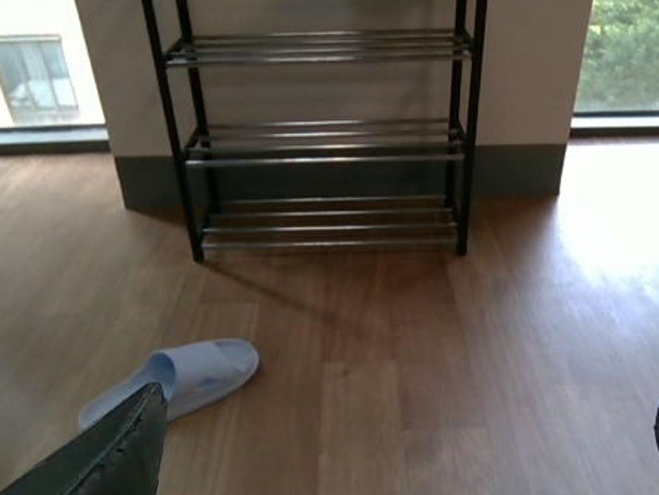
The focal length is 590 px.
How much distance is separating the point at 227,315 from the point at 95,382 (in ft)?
0.757

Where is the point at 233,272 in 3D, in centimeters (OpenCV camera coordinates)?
(-17.9, 4.8, 112.4)

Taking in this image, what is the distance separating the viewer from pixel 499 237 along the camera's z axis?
1228mm

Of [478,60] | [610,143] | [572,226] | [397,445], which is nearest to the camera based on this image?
[397,445]

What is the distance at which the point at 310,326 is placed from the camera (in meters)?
0.968

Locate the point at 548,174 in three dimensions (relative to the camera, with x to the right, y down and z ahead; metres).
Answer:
(0.477, -0.159, 1.268)

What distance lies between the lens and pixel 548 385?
818 millimetres

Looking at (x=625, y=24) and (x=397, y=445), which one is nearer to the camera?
(x=397, y=445)

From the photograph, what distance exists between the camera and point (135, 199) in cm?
130.3

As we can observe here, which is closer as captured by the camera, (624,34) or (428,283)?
(428,283)

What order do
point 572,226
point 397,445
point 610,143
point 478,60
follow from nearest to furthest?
point 397,445
point 478,60
point 572,226
point 610,143

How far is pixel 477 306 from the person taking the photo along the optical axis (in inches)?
39.30

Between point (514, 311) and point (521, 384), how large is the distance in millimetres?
182

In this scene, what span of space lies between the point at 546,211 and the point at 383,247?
0.410m

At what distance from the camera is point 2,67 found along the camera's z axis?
1539mm

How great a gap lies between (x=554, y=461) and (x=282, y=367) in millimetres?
398

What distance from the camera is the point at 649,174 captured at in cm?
139.9

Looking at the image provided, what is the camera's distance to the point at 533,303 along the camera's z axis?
1.000 metres

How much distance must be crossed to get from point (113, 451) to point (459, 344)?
2.850 ft

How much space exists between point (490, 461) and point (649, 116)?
47.98 inches

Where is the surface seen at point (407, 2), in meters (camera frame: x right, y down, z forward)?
(0.138, -0.433, 1.053)

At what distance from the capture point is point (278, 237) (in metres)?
1.201

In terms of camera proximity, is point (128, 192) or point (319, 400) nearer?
point (319, 400)
